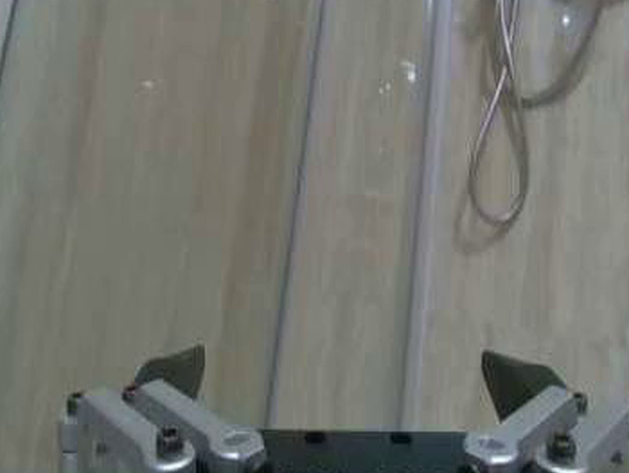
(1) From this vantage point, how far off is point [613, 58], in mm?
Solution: 1046 mm.
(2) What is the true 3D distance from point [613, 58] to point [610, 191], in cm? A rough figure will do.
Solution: 19 cm.
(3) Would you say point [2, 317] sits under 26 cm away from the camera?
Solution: No.
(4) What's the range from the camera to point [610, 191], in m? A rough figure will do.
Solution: 1.02 m.
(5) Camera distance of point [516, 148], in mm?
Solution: 1081 mm.
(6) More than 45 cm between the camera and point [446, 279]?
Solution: Yes.
